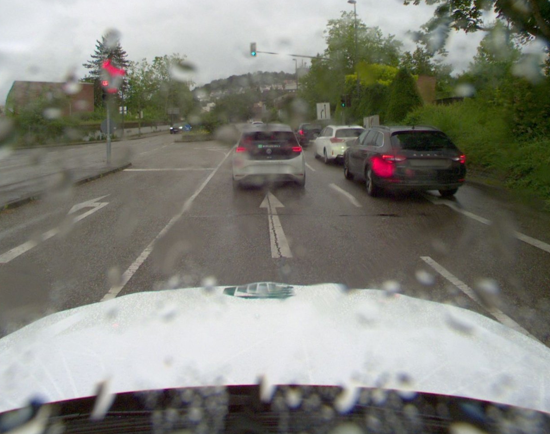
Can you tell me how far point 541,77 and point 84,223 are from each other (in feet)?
35.9

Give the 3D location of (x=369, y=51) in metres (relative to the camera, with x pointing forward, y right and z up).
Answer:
(51.13, 11.57, 19.99)

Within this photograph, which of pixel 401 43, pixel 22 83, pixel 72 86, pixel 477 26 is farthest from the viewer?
pixel 72 86

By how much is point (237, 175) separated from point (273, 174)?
2.69 feet

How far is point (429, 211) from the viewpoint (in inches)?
327

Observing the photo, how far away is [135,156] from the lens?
2118cm

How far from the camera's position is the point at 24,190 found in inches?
374

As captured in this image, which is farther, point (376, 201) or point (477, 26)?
point (477, 26)

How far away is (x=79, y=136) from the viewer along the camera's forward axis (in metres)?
42.0

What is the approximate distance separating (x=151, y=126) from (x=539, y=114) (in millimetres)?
58681

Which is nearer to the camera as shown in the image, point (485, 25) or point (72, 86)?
point (485, 25)

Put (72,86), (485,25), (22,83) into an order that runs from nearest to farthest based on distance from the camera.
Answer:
(485,25) → (22,83) → (72,86)

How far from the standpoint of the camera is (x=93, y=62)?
7349cm

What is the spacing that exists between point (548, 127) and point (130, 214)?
31.8ft

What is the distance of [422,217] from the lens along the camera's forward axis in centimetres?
829

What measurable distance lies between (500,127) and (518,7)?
3288mm

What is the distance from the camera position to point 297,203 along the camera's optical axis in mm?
8495

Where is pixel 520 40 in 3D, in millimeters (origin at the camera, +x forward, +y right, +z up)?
(13558, 7914, 5599)

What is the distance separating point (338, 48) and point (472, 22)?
39.4 m

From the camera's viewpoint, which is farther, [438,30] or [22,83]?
[22,83]

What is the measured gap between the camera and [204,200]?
28.9 ft

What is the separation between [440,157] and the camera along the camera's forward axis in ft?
27.0

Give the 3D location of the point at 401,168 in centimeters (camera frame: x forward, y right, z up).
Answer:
(832, 236, 92)
